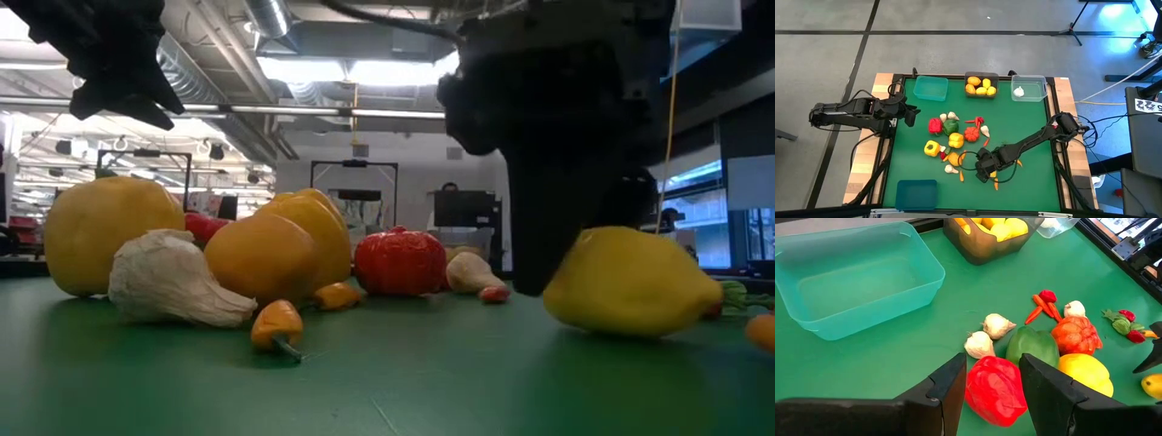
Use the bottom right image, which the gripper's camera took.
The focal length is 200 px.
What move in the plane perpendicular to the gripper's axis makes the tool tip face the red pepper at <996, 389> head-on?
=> 1.9 cm right and 8.5 cm down should do it.
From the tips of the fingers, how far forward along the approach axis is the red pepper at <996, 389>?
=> Close to 8.9 cm.
